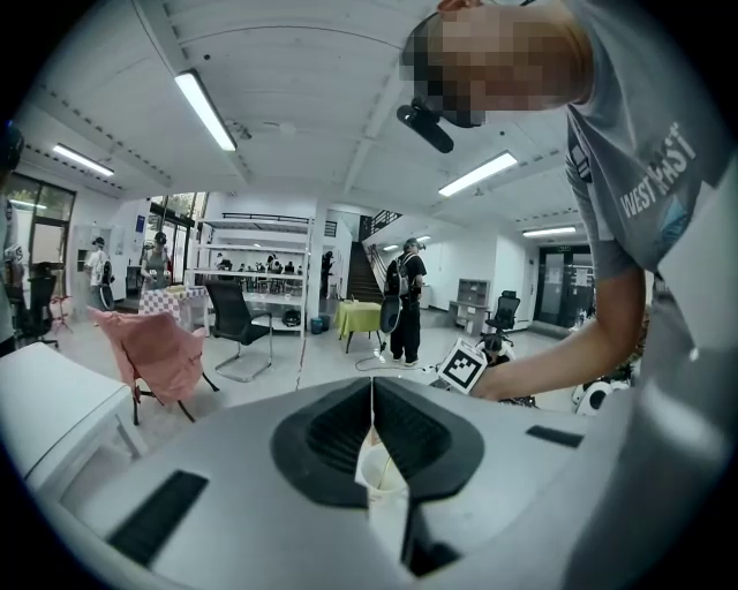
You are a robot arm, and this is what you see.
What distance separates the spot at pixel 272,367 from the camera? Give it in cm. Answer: 168.5 centimeters or so.
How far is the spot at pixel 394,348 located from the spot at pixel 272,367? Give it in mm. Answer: Best guess: 1470 millimeters.
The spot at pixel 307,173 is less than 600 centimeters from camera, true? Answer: Yes.
